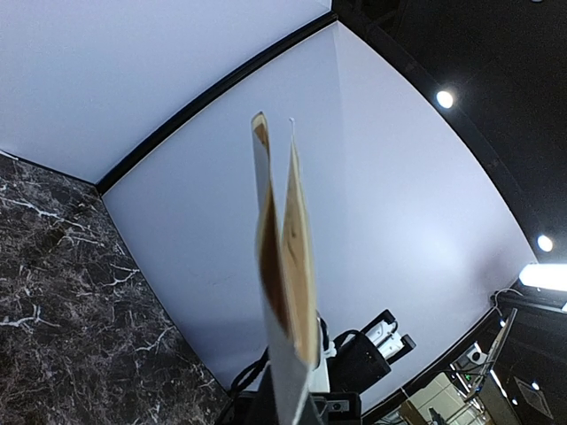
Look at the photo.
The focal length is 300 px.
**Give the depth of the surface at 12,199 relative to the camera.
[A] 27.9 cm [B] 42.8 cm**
[B]

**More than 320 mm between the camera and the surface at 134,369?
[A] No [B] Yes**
[B]

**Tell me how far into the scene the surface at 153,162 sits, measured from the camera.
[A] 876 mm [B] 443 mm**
[A]

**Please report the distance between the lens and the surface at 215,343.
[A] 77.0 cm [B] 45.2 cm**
[A]

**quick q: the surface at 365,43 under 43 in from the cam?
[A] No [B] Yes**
[B]

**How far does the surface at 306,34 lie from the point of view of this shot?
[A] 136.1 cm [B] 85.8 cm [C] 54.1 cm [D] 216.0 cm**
[B]

